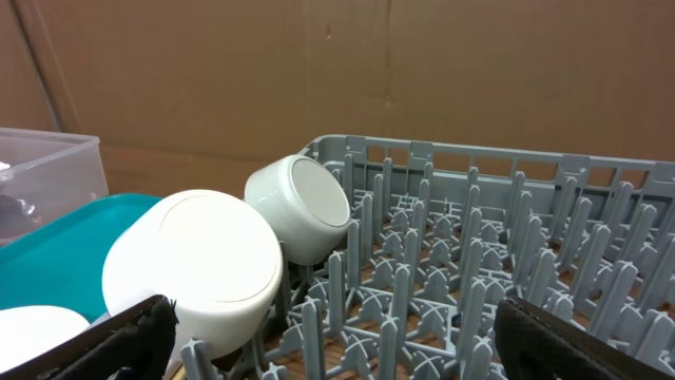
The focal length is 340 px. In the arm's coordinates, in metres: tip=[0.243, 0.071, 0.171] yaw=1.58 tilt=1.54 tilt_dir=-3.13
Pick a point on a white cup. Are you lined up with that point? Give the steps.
White cup: at (195, 253)
Where the gripper would land, going straight down: below the picture
Gap right in the picture ≈ -0.089 m
Gap up in the picture ≈ 0.104 m
Picture right, in the arm's axes = (cos(yaw), sin(yaw)) = (cos(1.58), sin(1.58)) = (-0.009, 1.000)
Picture up, in the arm's axes = (-sin(yaw), cos(yaw)) = (-1.000, -0.009)
Move = gap right × picture right + gap up × picture up = -0.089 × (-0.009, 1.000) + 0.104 × (-1.000, -0.009) = (-0.103, -0.090) m
Goal = tip + move = (0.243, 0.071) + (-0.103, -0.090) = (0.140, -0.019) m
Distance to move = √((-0.103)² + (-0.090)²) = 0.137 m
Lined up (within 0.02 m)? 0.137 ≥ 0.02, so no
